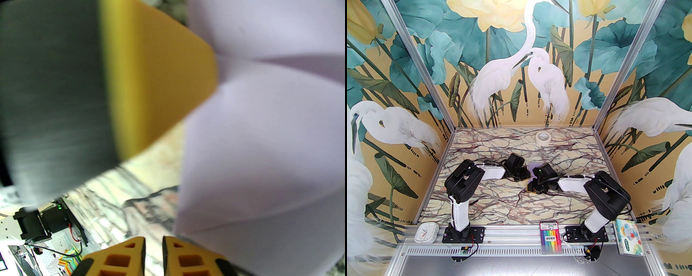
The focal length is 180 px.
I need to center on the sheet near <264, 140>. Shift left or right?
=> Right.
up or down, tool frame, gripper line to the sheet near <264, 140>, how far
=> Up by 6.0 centimeters.
